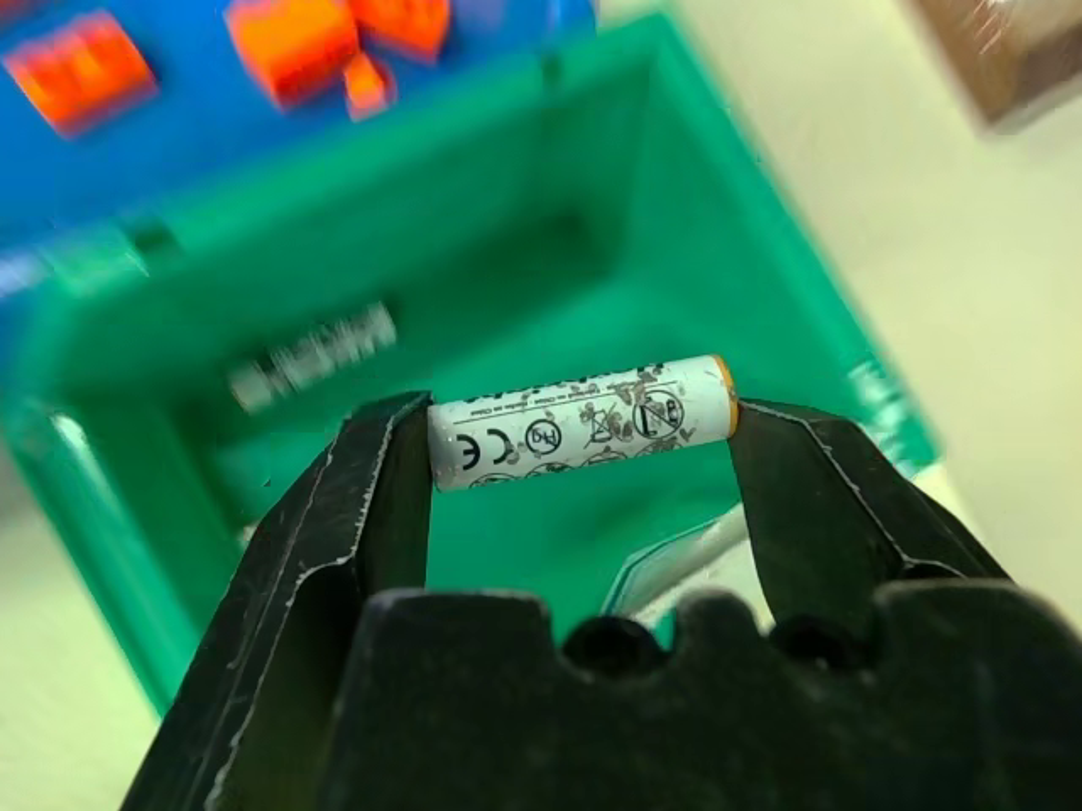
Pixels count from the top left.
(1) When you look at this picture and think about how far things are from the camera, which would you say is nearer, the orange block at pixel 88,71 or the battery? Answer in a sentence.
Solution: Between the orange block at pixel 88,71 and the battery, the one that comes first in depth is the battery.
(2) Would the battery go between two walls 2.8 centimeters apart?
Solution: yep
(3) How long is the battery? No need to be exact. Answer in a sentence.
Solution: At full length, the battery measures close to 5 centimeters.
